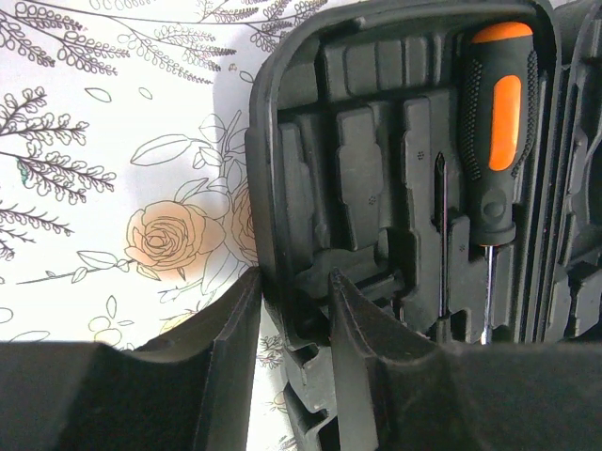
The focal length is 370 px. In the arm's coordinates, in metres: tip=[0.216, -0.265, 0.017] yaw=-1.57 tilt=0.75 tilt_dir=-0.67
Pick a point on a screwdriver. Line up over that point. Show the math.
Screwdriver: pixel (499, 108)
Going straight down, the gripper lands at: (294, 275)
Offset right in the picture ≈ 0.081 m
Offset up in the picture ≈ 0.066 m
Picture right, in the arm's axes = (cos(yaw), sin(yaw)) = (cos(-1.57), sin(-1.57)) = (0.001, -1.000)
Picture up, in the arm's axes = (-sin(yaw), cos(yaw)) = (1.000, 0.001)
Move = offset right · picture right + offset up · picture up = 0.081 · (0.001, -1.000) + 0.066 · (1.000, 0.001) = (0.066, -0.081) m
New position = tip + move = (0.216, -0.265) + (0.066, -0.081) = (0.282, -0.346) m
Distance to move = √(0.066² + (-0.081)²) = 0.104 m
Lined up before moving (within 0.02 m)? 0.104 ≥ 0.02, so no
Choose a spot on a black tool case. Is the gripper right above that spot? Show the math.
Black tool case: pixel (354, 98)
Going straight down, the gripper lands at: (294, 275)
Offset right in the picture ≈ 0.021 m
Offset up in the picture ≈ 0.069 m
Picture right, in the arm's axes = (cos(yaw), sin(yaw)) = (cos(-1.57), sin(-1.57)) = (0.001, -1.000)
Picture up, in the arm's axes = (-sin(yaw), cos(yaw)) = (1.000, 0.001)
Move = offset right · picture right + offset up · picture up = 0.021 · (0.001, -1.000) + 0.069 · (1.000, 0.001) = (0.069, -0.021) m
New position = tip + move = (0.216, -0.265) + (0.069, -0.021) = (0.285, -0.286) m
Distance to move = √(0.069² + (-0.021)²) = 0.072 m
Lined up (within 0.02 m)? 0.072 ≥ 0.02, so no
